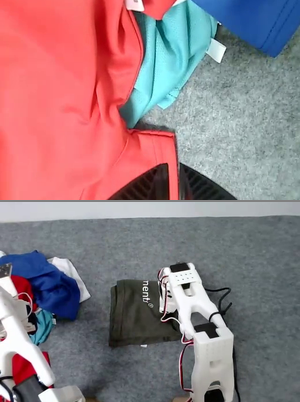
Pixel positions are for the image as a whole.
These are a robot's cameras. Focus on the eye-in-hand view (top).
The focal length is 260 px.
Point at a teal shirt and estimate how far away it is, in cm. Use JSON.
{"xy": [172, 52], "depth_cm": 17.2}
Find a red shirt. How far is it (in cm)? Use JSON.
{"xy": [58, 103], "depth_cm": 17.5}
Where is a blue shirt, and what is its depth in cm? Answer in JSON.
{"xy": [260, 10], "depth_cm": 16.7}
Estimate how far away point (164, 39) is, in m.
0.169
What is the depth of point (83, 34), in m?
0.131
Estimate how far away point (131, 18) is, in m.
0.143
